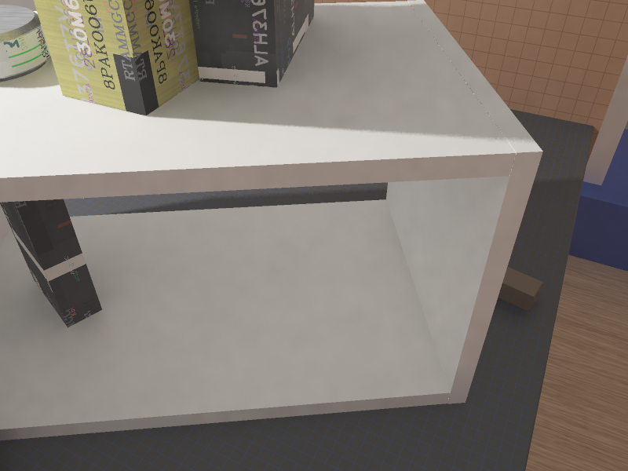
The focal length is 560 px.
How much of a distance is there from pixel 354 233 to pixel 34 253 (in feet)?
1.179

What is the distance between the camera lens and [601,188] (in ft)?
6.466

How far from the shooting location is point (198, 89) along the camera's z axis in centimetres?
42.0

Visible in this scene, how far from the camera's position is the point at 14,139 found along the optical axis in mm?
362

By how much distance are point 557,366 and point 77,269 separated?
1.568m

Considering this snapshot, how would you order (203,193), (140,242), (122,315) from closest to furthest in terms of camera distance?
(122,315) → (140,242) → (203,193)

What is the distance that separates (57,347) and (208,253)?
192 mm

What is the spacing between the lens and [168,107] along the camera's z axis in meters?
0.398

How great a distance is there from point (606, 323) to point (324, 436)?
1657mm

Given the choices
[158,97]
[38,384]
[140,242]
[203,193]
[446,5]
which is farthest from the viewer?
[446,5]

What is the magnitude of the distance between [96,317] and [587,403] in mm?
1501

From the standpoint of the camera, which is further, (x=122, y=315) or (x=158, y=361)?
(x=122, y=315)

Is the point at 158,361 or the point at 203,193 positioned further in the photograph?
the point at 203,193

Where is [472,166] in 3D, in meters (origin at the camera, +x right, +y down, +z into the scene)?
(0.101, -0.044, 0.355)

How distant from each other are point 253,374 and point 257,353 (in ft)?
0.080

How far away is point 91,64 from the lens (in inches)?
14.94

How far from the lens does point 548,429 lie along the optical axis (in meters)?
1.546

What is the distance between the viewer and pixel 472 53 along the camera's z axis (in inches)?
38.08

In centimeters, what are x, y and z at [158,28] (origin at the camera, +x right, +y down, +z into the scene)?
(-10.5, -13.9, 37.4)

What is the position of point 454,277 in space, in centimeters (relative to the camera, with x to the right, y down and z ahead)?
(12.3, 3.7, 48.7)

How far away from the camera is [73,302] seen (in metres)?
0.564

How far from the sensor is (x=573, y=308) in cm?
189.7

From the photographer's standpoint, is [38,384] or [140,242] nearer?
[38,384]
